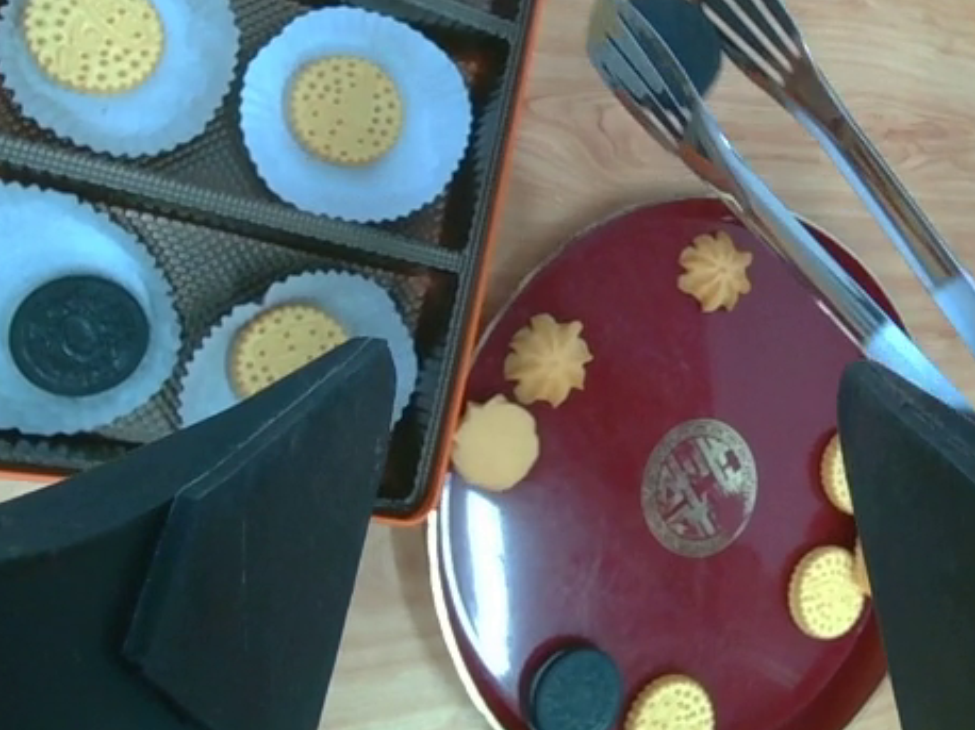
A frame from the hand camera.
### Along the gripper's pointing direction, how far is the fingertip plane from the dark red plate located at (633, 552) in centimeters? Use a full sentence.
The forward distance from the fingertips along the approach axis to the dark red plate is 9.7 centimeters.

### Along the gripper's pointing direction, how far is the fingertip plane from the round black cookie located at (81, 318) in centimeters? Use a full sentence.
The forward distance from the fingertips along the approach axis to the round black cookie located at (81, 318) is 11.5 centimeters.

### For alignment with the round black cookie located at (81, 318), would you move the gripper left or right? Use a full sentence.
Relative to the gripper, the round black cookie located at (81, 318) is on the left.

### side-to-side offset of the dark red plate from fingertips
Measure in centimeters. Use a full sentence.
Seen from the wrist camera, the dark red plate is offset from the fingertips by 0.8 centimeters right.

